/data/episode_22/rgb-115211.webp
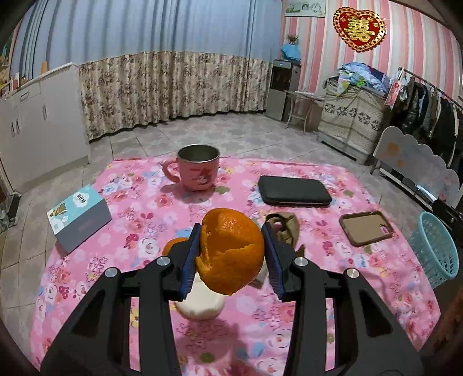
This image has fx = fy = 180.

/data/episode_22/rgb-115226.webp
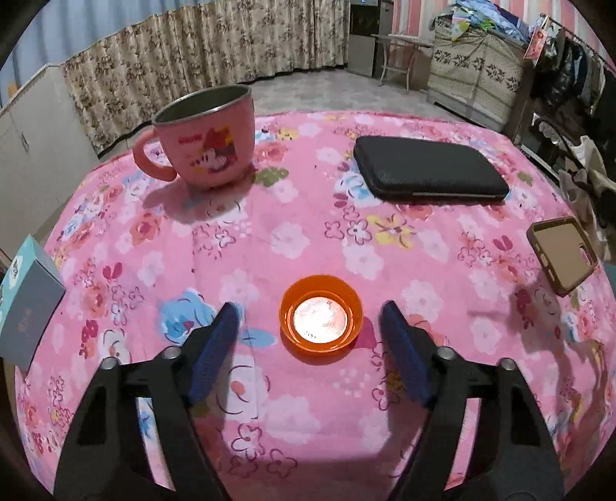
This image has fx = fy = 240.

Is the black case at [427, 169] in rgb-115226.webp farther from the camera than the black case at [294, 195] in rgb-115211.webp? No.
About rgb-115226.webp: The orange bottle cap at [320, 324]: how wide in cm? 4.1 cm.
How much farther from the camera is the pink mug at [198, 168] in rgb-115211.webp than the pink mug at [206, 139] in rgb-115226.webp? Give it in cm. 16.2 cm.
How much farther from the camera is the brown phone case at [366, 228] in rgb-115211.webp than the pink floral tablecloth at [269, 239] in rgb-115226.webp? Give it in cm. 13.0 cm.
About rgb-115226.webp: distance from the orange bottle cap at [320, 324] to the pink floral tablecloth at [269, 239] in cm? 6.3 cm.
